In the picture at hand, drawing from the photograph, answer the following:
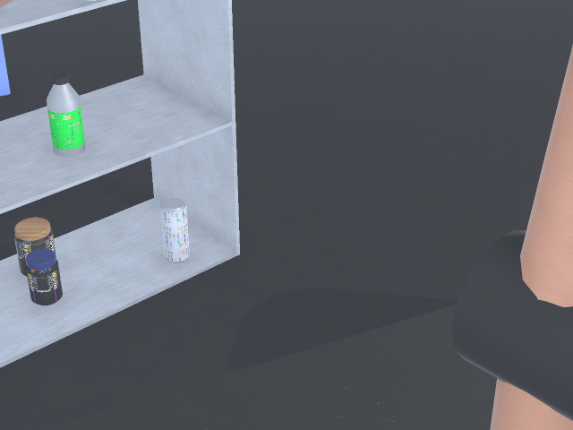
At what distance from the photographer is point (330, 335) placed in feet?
6.473

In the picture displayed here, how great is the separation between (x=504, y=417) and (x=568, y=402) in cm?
7.3

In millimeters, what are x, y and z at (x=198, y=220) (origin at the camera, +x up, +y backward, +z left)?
(-13, -2282, 197)

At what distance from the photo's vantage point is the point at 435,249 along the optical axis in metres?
2.227

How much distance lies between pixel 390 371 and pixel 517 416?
268mm

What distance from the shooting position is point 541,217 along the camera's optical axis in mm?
636

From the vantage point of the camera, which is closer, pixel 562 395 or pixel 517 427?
pixel 562 395

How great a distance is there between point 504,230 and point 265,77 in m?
1.007

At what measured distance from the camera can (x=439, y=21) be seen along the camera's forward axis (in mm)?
3396

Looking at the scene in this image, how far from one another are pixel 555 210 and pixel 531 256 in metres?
0.038

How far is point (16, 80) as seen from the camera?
300.1 centimetres

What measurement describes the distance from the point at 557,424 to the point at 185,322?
4.560ft

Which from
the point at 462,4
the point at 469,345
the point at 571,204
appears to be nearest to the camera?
the point at 571,204

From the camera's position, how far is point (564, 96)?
615 mm

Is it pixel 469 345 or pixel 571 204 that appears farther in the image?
pixel 469 345

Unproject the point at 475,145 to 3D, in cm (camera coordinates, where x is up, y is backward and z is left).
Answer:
(17.9, -264.0, -48.9)

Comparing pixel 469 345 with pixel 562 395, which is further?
pixel 469 345

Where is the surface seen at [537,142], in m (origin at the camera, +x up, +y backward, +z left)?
(0.187, -2.651, -0.652)

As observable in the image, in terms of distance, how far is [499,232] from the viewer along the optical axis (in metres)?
2.285

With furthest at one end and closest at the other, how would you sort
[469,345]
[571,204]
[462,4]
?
[462,4], [469,345], [571,204]

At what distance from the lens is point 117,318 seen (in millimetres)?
2021

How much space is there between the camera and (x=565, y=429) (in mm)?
676

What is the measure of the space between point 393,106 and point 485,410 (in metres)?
1.999
